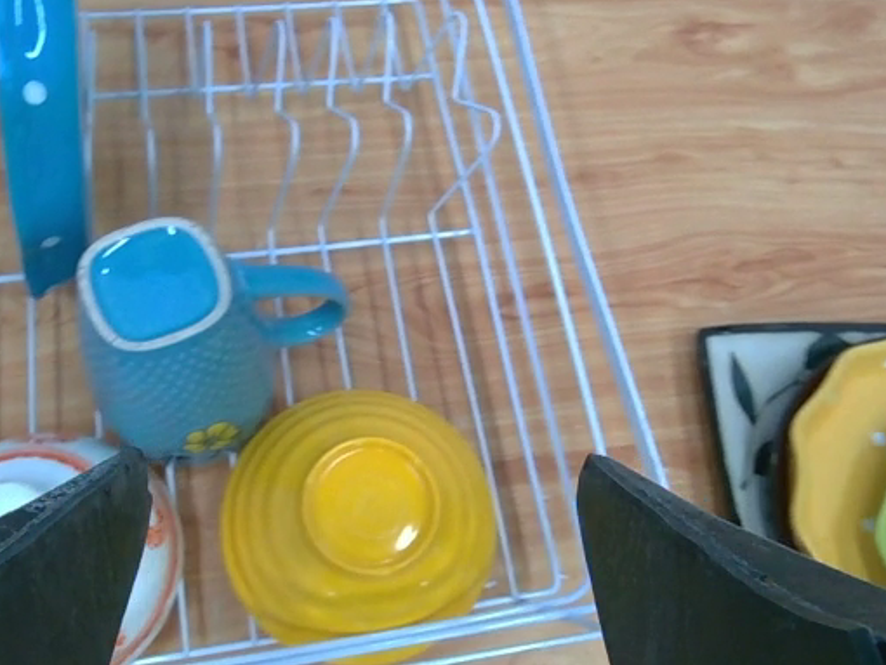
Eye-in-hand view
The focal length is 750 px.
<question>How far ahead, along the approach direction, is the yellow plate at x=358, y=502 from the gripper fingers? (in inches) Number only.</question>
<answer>2.8</answer>
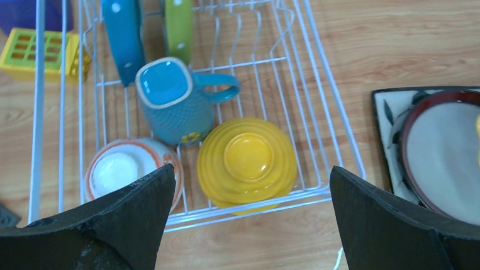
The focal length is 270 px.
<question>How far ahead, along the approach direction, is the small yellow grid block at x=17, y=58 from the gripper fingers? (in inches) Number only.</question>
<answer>9.2</answer>
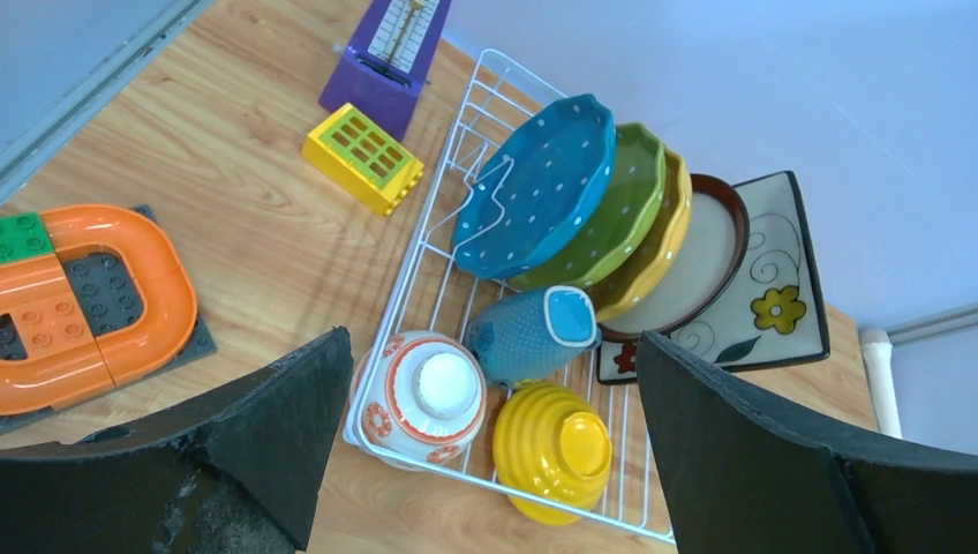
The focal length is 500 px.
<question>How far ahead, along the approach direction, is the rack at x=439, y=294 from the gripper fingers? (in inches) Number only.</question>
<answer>8.2</answer>
